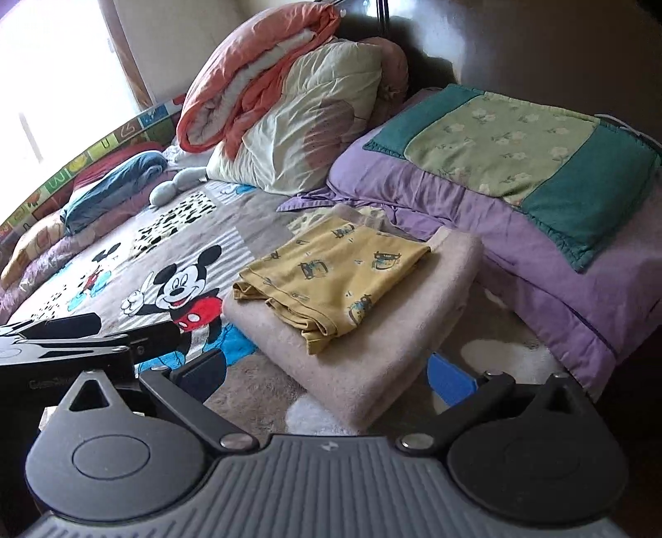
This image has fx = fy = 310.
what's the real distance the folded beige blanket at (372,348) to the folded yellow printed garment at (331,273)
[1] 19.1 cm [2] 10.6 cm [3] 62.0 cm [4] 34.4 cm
[2]
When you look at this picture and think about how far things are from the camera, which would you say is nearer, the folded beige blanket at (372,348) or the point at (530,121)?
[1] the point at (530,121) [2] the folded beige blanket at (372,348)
[2]
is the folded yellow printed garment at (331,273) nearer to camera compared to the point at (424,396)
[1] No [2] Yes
[1]
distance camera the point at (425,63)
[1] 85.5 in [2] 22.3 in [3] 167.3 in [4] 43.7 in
[2]
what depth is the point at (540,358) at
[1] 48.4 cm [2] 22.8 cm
[2]
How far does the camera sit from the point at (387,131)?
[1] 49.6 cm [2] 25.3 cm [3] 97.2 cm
[1]
